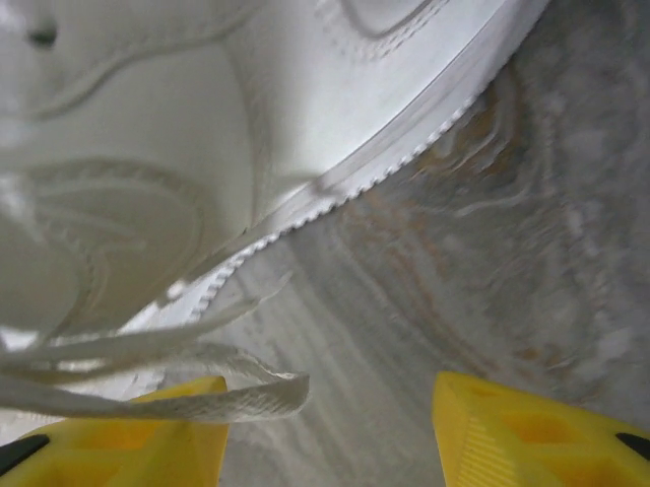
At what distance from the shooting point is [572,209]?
105 millimetres

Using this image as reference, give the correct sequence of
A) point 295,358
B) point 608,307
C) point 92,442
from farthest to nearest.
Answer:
point 295,358 → point 608,307 → point 92,442

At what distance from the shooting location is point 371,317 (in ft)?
0.38

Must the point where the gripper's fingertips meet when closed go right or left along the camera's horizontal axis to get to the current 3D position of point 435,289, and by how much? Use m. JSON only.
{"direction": "right", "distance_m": 0.030}

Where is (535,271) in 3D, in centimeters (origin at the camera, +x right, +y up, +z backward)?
(5.6, -0.7, -10.5)

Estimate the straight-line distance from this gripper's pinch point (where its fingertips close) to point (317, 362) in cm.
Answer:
2.6

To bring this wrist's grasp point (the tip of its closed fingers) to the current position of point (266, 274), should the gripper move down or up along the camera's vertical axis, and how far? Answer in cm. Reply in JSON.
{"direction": "up", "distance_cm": 2.5}

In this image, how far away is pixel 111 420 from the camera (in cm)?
7.1

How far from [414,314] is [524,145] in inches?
2.24

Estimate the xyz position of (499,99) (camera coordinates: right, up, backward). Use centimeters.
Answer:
(5.1, 4.2, -11.5)

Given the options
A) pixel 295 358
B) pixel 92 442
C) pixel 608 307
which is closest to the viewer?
pixel 92 442

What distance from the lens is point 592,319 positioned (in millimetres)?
99

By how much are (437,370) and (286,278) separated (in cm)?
5.3

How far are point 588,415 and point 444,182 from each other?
0.225 ft

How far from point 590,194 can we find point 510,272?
0.03 metres

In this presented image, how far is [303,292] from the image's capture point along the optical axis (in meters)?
0.12

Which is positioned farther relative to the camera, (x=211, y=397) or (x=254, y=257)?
(x=254, y=257)

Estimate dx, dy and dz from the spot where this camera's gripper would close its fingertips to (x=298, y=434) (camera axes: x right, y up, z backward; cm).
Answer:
(-0.9, -2.1, -2.4)

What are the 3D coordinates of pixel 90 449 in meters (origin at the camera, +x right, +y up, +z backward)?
(-0.037, -0.032, -0.061)

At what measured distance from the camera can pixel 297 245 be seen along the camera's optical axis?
0.13 meters

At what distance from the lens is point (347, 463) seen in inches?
4.39

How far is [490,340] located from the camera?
0.346ft

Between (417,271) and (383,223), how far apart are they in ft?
0.06

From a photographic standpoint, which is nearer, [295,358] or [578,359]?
[578,359]

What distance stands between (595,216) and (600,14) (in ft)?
0.19

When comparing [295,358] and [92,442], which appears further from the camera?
[295,358]

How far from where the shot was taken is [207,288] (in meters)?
0.14
